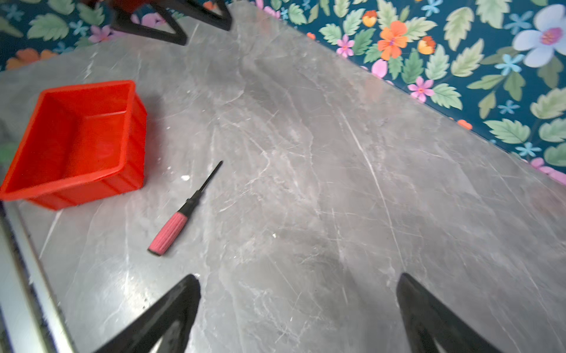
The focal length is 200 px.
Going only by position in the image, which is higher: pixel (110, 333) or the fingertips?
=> the fingertips
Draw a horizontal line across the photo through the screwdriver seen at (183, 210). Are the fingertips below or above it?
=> below
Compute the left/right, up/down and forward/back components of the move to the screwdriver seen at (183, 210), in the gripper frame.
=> left by 6.5 inches, down by 3.9 inches and forward by 7.5 inches
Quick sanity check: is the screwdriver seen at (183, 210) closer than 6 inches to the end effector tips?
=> no
